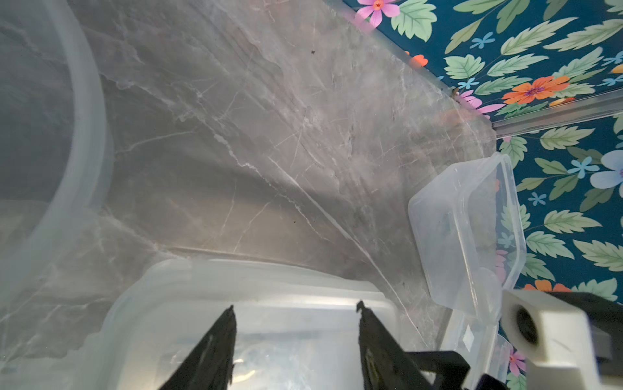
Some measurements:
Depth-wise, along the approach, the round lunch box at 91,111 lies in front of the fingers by 7 cm.
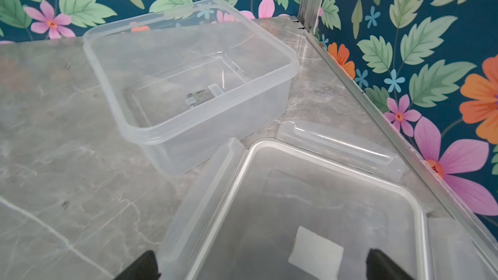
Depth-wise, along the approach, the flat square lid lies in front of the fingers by 8 cm.
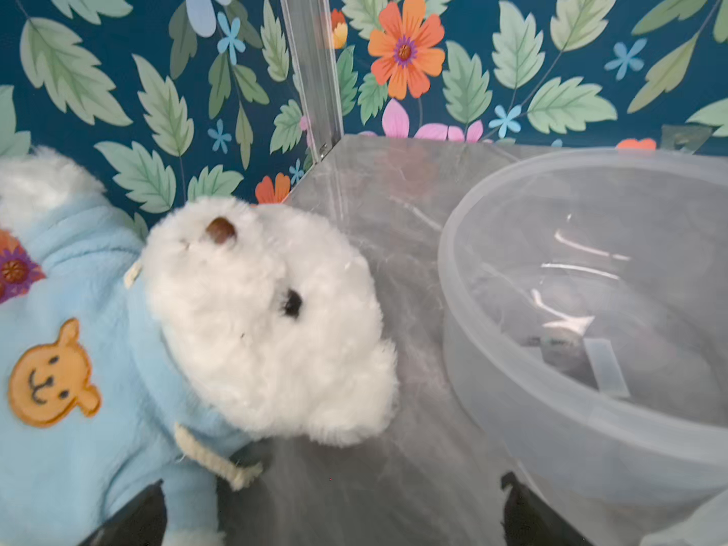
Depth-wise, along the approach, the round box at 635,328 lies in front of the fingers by 11 cm.
